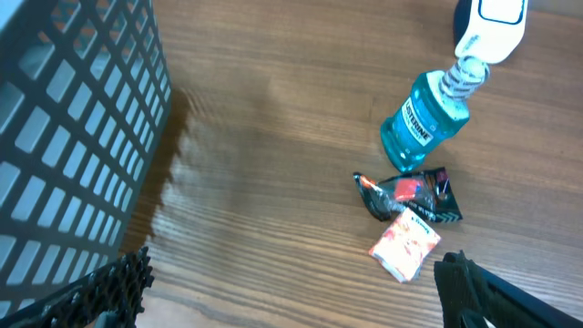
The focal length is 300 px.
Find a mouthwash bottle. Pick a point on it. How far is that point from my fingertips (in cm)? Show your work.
Where the fingertips would meet: at (289, 269), depth ≈ 9.5 cm
Mouthwash bottle: at (432, 115), depth ≈ 31.6 cm
Ahead = object depth - fingertip depth = 31.6 - 9.5 = 22.1 cm
Right of the fingertips ≈ 15.1 cm
Down from the fingertips ≈ -8.7 cm
Distance = √(ahead² + right² + down²) = √(22.1² + 15.1² + (-8.7)²) = 28.1 cm
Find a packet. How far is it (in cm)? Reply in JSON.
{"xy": [417, 190], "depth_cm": 38.1}
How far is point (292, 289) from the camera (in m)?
0.35
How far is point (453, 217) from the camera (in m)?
0.37
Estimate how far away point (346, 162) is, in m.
0.42
